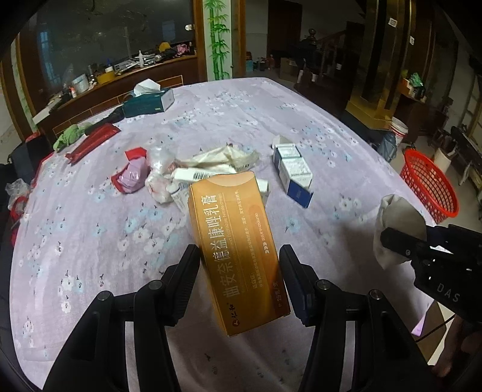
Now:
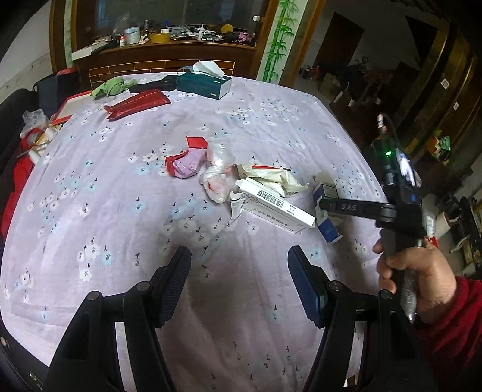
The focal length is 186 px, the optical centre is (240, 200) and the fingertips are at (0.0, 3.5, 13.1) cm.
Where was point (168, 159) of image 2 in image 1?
[113, 178]
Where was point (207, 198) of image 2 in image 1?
[156, 203]
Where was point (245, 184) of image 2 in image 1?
[179, 173]
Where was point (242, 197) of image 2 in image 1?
[183, 188]
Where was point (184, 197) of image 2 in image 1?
[136, 209]
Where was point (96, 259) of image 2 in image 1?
[72, 290]
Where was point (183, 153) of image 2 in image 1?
[124, 168]
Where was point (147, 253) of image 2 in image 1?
[109, 272]
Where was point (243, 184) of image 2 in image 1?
[177, 174]
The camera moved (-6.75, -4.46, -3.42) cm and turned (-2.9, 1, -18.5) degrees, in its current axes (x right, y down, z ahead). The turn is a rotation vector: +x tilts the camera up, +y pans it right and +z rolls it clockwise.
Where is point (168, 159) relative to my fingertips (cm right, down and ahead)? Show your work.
Match in image 1: (113, 178)
Lens distortion: too large to triangulate
Estimated depth ≈ 26.4 cm
Right of the camera ≈ -10.9 cm
Down from the camera ≈ -6.3 cm
Offset = (right, down, depth) - fingertips = (-10.9, -6.3, 26.4) - (0.0, 3.5, 13.1) = (-10.9, -9.8, 13.3) cm
Between the fingers? no
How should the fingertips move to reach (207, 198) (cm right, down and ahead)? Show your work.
Match in image 1: (156, 203)
Lens distortion: too large to triangulate
Estimated depth ≈ 28.2 cm
Right of the camera = (x - centre x) · depth / focal length = (207 - 240) · 28.2 / 186 = -5.0 cm
Down from the camera = (y - centre y) · depth / focal length = (198 - 200) · 28.2 / 186 = -0.3 cm
Offset = (right, down, depth) - fingertips = (-5.0, -0.3, 28.2) - (0.0, 3.5, 13.1) = (-5.0, -3.8, 15.1) cm
Between the fingers? no
